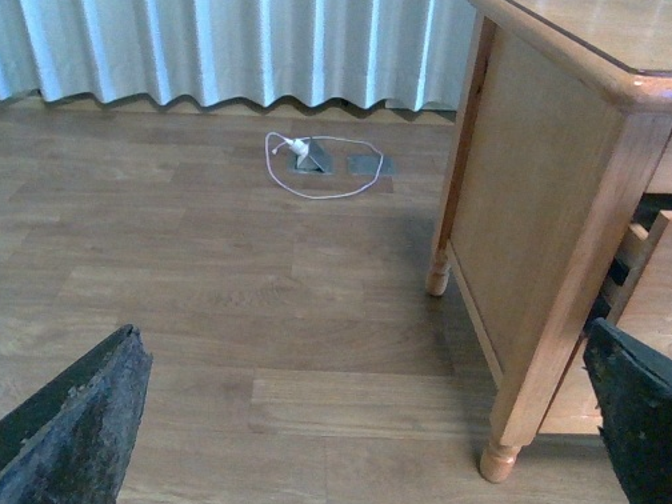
> What depth would a depth sensor at the camera report for the spot at (660, 492)?
0.083 meters
> distance the spot at (346, 76) and the spot at (464, 166)
0.990 meters
> ok so the spot at (464, 166) and the spot at (632, 460), which one is further away from the camera in this shot
The spot at (464, 166)
